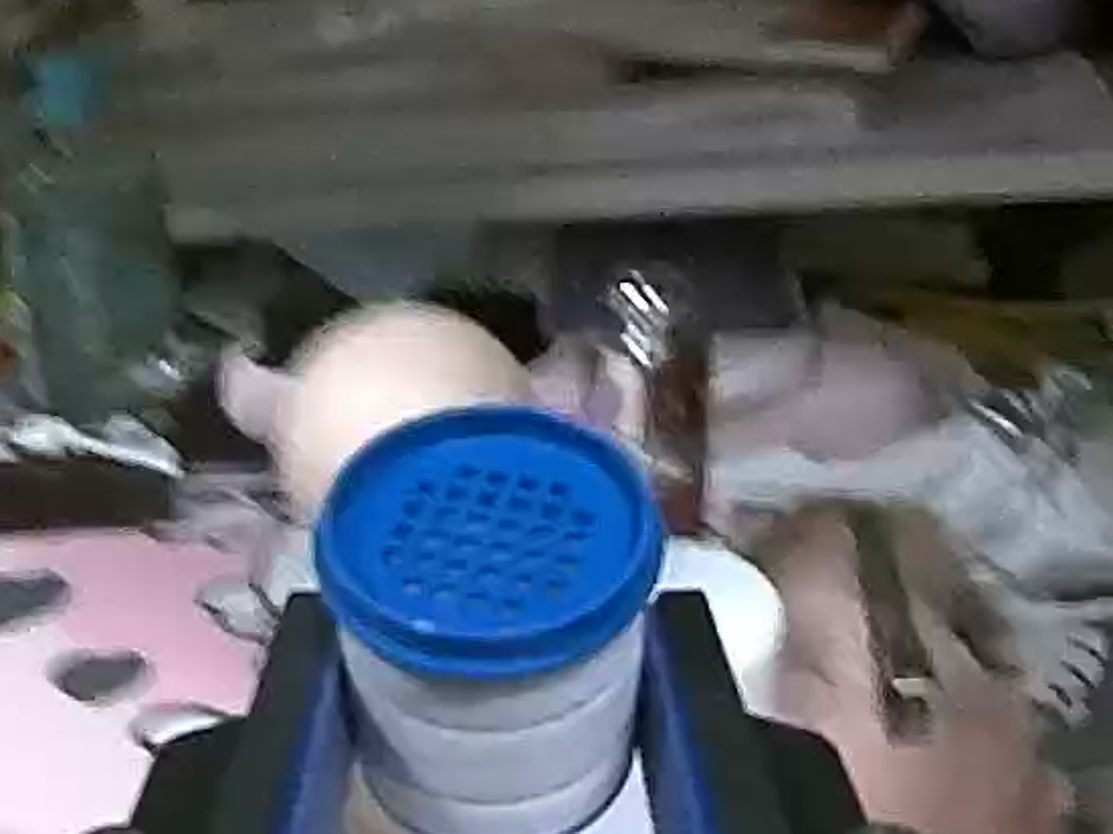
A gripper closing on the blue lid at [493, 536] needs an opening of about 29 millimetres.
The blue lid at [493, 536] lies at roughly 100 millimetres from the camera.
